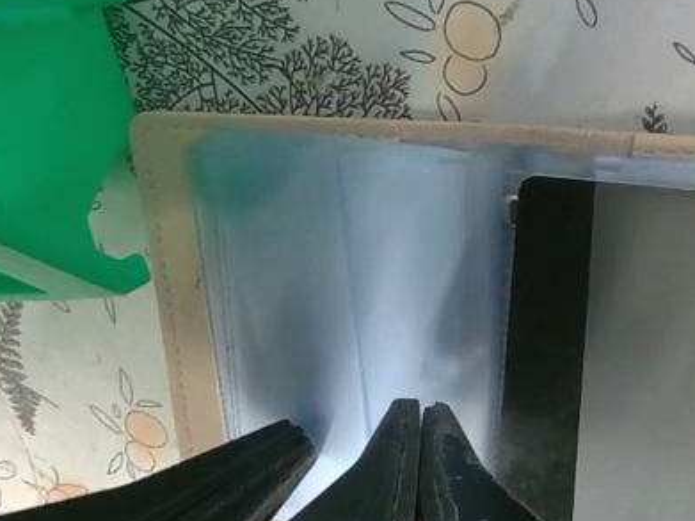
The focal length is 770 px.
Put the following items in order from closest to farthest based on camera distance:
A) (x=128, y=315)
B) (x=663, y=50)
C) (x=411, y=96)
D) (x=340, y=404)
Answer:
1. (x=663, y=50)
2. (x=411, y=96)
3. (x=340, y=404)
4. (x=128, y=315)

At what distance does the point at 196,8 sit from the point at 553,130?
2.95 inches

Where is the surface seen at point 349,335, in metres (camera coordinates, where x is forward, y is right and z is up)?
(0.164, 0.001, -0.016)

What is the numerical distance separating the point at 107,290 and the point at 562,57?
0.093 m

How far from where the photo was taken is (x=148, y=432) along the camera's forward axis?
20.6cm

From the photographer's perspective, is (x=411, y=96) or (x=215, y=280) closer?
(x=411, y=96)

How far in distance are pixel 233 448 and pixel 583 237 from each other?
0.263ft

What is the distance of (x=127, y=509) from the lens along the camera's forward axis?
13.0 cm

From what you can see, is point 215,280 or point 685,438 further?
point 215,280

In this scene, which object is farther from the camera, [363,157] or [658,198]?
[363,157]

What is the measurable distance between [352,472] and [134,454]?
12.6 cm

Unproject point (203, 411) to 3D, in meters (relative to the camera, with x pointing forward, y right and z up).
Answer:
(0.189, -0.035, -0.037)

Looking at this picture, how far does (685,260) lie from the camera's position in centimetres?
13.1

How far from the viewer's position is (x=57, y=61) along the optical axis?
14.7 centimetres

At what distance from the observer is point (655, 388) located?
0.140 metres

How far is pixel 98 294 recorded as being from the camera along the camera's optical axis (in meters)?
0.151

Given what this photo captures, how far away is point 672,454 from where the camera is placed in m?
0.143

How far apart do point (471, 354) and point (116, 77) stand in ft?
0.301

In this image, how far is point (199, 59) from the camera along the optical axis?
16.4 centimetres

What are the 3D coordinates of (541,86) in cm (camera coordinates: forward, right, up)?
(13.8, 3.5, 3.1)

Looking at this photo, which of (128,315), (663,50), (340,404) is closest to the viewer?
(663,50)

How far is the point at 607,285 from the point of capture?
0.451ft

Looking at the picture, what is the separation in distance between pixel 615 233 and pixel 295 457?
8.1 cm
